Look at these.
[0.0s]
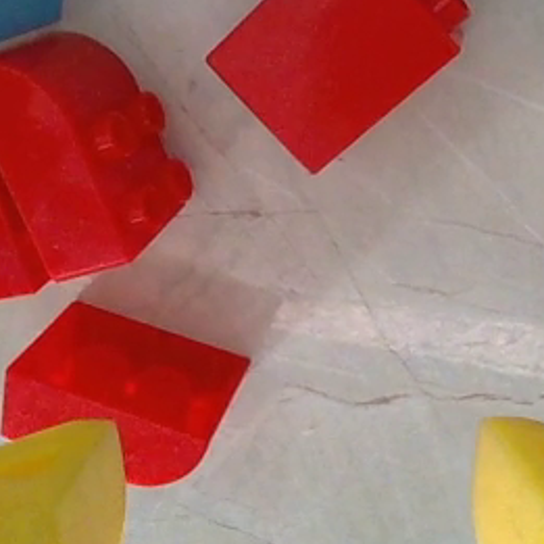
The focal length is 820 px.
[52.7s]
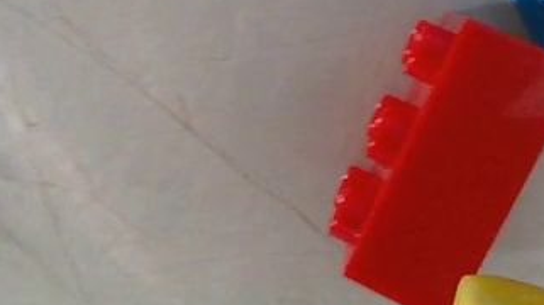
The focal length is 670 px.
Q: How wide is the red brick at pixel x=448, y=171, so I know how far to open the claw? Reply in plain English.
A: The red brick at pixel x=448, y=171 is roughly 2.5 cm across.
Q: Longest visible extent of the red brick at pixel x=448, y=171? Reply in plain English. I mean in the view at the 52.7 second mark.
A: The overall length of the red brick at pixel x=448, y=171 works out to 4.7 cm.
